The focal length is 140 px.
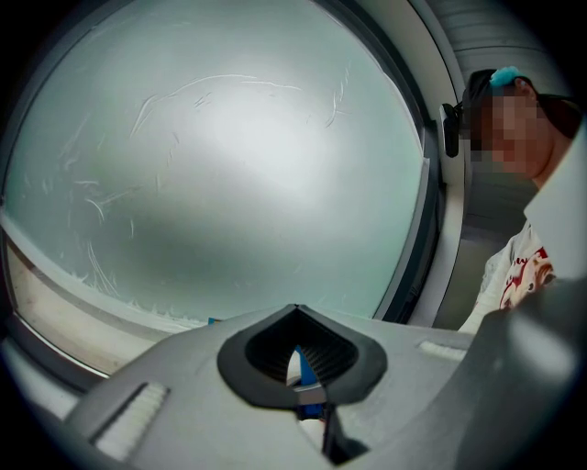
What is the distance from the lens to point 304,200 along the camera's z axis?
11.55 inches

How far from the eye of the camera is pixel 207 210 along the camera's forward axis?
0.20 m

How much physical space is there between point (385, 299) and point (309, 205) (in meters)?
0.74

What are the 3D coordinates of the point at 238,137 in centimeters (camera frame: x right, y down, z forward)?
(-9.7, -17.1, 20.1)

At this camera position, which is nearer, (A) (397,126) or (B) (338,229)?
(B) (338,229)

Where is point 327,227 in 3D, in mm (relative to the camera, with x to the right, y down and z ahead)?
(84, -21, 344)

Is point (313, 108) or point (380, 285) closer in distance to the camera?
point (313, 108)

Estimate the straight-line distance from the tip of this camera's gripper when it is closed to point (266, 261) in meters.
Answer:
0.18

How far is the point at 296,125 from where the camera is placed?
9.65 inches

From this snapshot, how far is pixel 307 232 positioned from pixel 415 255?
0.76 metres

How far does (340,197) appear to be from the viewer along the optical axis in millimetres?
346

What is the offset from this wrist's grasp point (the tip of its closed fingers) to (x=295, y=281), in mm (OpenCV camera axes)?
(-6, 59, 218)

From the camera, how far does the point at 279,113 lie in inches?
8.74

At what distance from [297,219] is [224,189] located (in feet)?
0.51

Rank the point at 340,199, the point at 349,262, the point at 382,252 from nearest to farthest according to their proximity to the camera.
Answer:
the point at 340,199 < the point at 349,262 < the point at 382,252

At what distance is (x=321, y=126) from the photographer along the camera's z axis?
27.4 cm

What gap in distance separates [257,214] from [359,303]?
0.58m

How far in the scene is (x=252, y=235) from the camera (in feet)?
0.83

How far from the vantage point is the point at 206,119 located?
0.554 ft

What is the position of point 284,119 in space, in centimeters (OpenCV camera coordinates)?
(-2.0, -23.3, 23.1)

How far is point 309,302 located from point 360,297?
0.994 feet

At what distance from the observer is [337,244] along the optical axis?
37.5 cm

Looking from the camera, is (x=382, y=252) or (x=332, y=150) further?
(x=382, y=252)

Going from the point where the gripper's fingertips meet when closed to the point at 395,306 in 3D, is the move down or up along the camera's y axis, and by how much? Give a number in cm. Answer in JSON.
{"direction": "down", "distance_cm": 34.8}

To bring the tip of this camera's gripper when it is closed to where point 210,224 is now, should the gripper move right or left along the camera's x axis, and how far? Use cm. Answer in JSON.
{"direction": "left", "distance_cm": 15.0}

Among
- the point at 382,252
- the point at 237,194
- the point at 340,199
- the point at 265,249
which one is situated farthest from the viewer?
the point at 382,252

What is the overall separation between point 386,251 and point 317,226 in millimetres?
450
